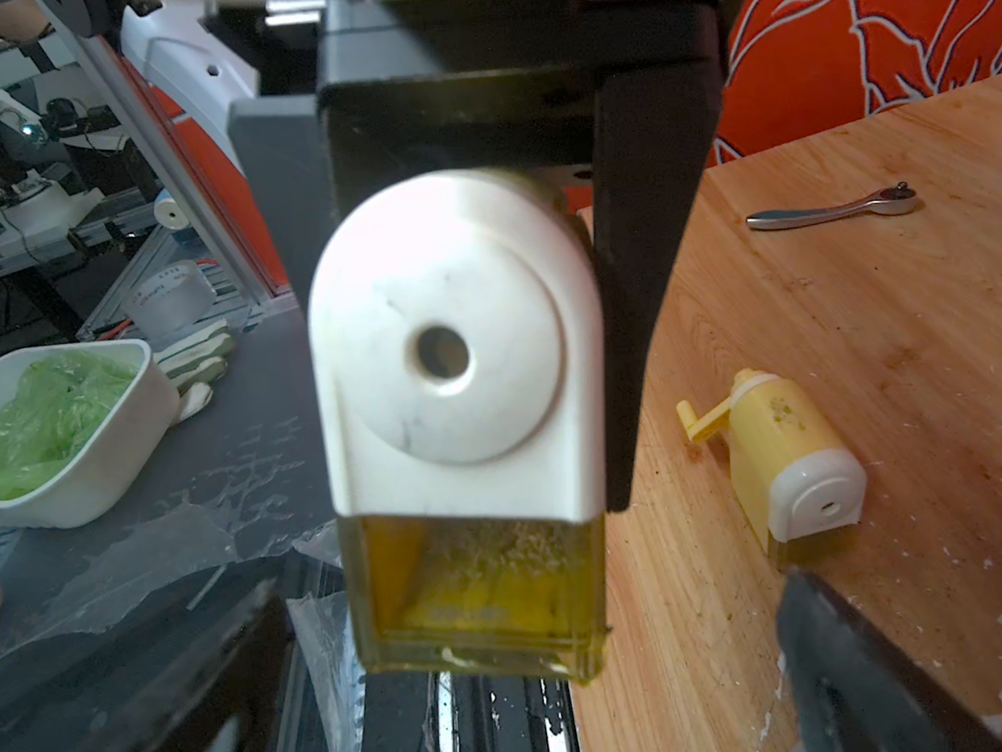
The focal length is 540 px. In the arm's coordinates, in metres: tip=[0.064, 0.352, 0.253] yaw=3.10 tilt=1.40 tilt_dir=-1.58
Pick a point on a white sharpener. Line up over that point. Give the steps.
White sharpener: pixel (458, 343)
Where the gripper would land: (536, 606)
Offset right in the picture ≈ 0.000 m
Offset up in the picture ≈ 0.012 m
Picture right, in the arm's axes = (cos(yaw), sin(yaw)) = (cos(3.10), sin(3.10)) = (-0.999, 0.042)
Picture up, in the arm's axes = (-sin(yaw), cos(yaw)) = (-0.042, -0.999)
Move = offset right × picture right + offset up × picture up = 0.000 × (-0.999, 0.042) + 0.012 × (-0.042, -0.999) = (-0.001, -0.012) m
New position = tip + move = (0.064, 0.352) + (-0.001, -0.012) = (0.063, 0.340) m
Length of the move = √((-0.001)² + (-0.012)²) = 0.012 m
Lined up before the move (within 0.02 m)? 0.012 < 0.02, so yes
